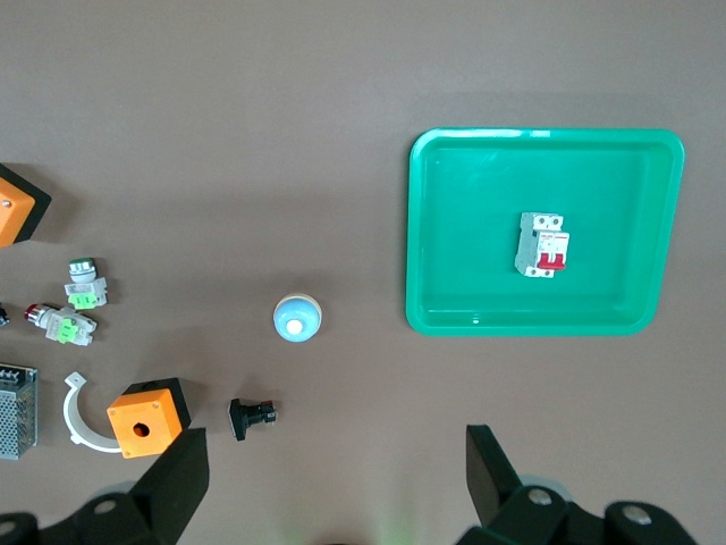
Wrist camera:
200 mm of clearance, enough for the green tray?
no

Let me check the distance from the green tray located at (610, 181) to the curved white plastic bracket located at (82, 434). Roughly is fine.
around 811 mm

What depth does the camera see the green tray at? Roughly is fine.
around 560 mm

